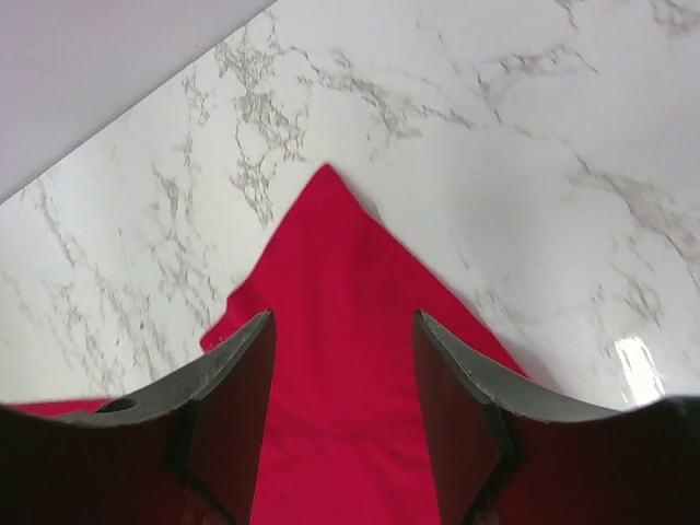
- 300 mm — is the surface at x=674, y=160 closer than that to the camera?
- yes
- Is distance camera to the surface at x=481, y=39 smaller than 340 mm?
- yes
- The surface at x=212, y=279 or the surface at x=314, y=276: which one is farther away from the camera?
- The surface at x=212, y=279 is the more distant one.
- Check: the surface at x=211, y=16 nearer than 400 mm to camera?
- yes
